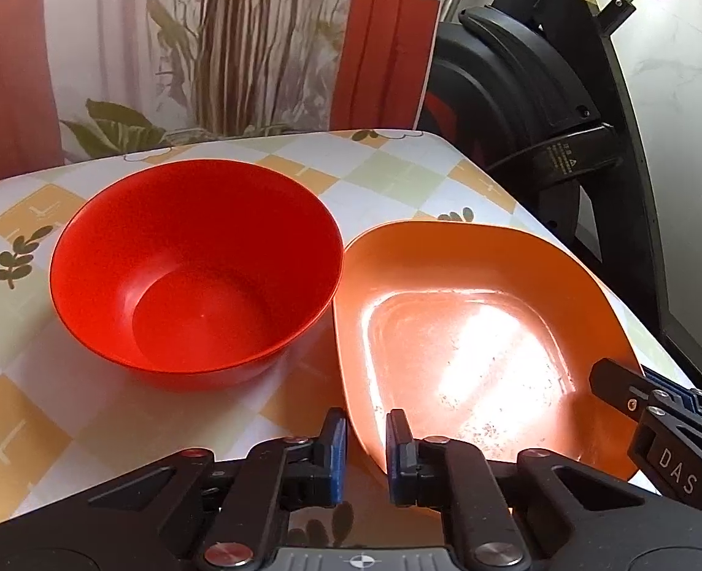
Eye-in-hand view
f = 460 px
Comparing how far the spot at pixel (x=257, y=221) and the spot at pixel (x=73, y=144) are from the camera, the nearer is the spot at pixel (x=257, y=221).
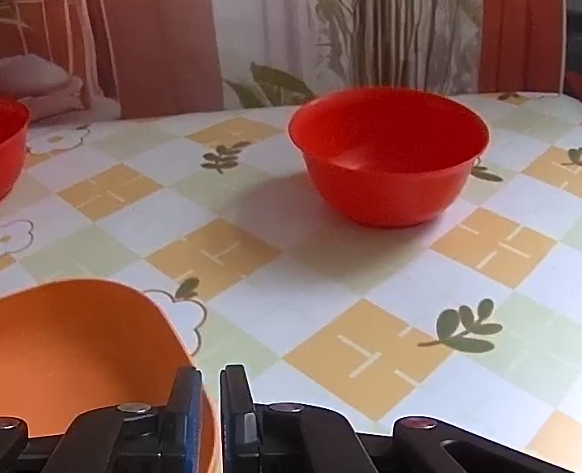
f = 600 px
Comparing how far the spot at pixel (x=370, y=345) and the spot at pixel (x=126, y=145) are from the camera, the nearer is the spot at pixel (x=370, y=345).
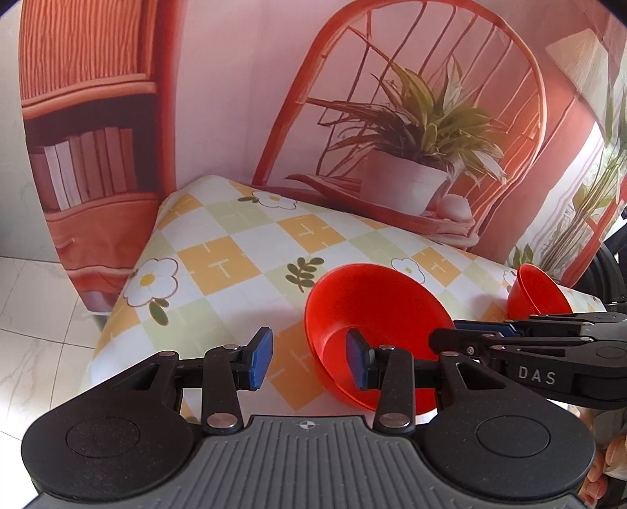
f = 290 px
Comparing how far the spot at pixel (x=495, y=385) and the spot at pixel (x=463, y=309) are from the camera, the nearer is the spot at pixel (x=495, y=385).
